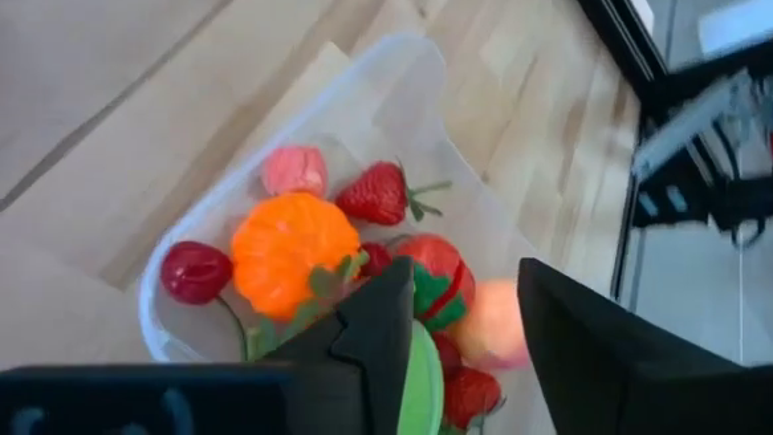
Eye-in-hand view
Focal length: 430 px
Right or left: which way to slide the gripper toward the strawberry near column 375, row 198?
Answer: Left.
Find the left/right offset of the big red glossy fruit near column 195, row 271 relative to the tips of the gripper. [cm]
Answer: 9 centimetres left.
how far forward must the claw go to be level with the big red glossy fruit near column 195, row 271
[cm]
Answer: 4 centimetres.
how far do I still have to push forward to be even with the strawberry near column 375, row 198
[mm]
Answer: 101 millimetres.
